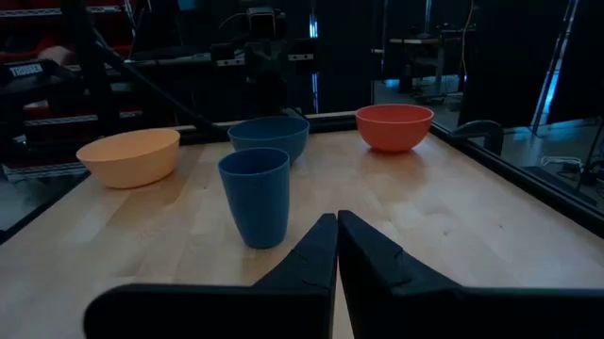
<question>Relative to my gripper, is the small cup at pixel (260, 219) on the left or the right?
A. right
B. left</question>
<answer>B. left</answer>
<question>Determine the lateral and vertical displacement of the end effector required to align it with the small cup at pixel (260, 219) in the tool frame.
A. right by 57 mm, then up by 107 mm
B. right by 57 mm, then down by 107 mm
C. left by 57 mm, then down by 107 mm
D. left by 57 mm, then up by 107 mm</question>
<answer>C. left by 57 mm, then down by 107 mm</answer>
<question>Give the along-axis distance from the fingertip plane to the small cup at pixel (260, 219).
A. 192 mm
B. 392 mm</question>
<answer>A. 192 mm</answer>
